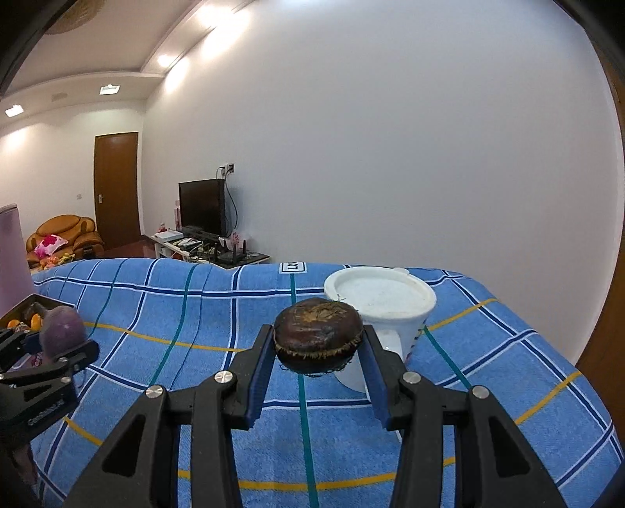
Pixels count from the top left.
depth of the point at [452, 169]
Approximately 33.6 inches.
depth of the point at [379, 330]
Approximately 6.7 inches.
depth of the point at [388, 314]
Approximately 6.6 inches.
